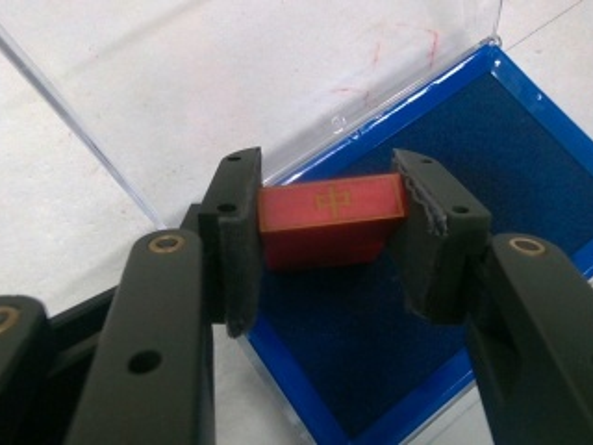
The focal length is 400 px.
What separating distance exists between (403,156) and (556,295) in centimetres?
5.3

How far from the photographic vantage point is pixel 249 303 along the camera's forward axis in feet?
0.288

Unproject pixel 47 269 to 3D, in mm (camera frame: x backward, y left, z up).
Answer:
(-137, 86, -16)

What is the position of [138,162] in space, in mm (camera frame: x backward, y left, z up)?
(-149, 59, 22)

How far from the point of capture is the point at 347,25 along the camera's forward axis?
16.8 centimetres

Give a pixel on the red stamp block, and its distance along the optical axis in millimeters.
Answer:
(332, 219), 97 millimeters

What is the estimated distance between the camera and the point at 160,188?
0.146 metres

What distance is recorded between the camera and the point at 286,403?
0.411ft

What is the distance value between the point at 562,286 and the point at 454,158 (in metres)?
0.077

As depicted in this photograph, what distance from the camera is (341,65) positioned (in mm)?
162

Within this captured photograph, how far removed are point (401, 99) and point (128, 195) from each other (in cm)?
10.3

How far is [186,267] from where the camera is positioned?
0.232ft

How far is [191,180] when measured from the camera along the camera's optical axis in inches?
5.78

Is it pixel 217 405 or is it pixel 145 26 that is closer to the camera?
pixel 217 405

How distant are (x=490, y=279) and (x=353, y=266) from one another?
5.3 centimetres

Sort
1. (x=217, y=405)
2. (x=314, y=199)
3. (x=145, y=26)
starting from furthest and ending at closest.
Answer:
(x=145, y=26) → (x=217, y=405) → (x=314, y=199)

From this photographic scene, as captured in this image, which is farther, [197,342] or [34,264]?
[34,264]

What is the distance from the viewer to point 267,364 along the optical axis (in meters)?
0.116
